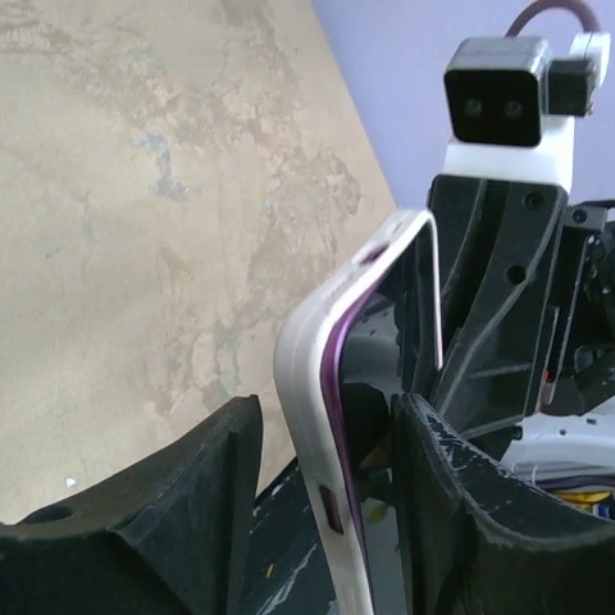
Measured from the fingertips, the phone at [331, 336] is 1.5in away.
